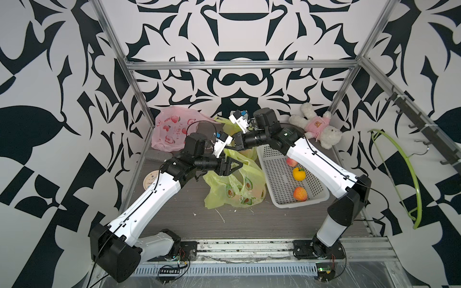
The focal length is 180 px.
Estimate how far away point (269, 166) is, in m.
1.01
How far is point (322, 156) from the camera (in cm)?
50.1
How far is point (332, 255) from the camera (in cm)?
73.7
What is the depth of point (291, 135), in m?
0.55
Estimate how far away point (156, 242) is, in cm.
56.2
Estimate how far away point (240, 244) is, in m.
0.78
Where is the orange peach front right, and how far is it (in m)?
(300, 194), 0.849 m
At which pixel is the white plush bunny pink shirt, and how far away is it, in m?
(319, 128), 1.096 m
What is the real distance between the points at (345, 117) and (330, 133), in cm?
14.0
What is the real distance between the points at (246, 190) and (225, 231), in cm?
24.3
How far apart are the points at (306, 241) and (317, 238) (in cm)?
13.4
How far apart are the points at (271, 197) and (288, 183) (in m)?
0.19
